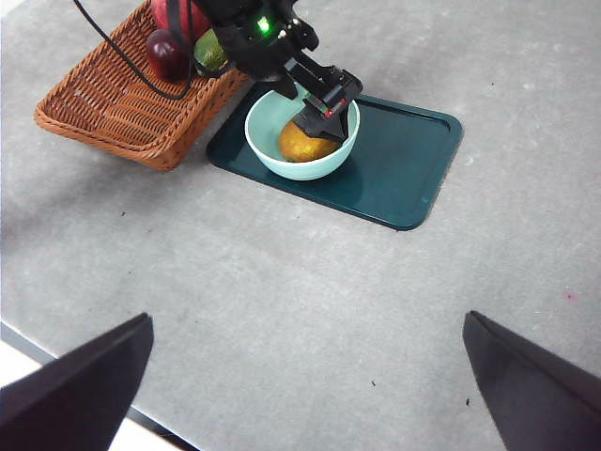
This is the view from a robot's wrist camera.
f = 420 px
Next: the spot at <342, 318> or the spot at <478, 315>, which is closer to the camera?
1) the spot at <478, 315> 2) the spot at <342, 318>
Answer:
1
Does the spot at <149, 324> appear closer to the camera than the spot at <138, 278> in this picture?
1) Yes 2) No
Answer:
1
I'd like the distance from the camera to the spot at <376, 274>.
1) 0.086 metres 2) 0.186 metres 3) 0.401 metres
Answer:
3
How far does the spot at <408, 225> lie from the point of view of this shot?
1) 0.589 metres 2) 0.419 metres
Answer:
2
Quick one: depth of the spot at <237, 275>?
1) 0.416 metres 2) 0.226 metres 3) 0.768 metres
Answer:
1
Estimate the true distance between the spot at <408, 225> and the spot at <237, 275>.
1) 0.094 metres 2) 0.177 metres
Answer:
2
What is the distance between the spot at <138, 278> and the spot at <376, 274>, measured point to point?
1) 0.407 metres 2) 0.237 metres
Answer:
2
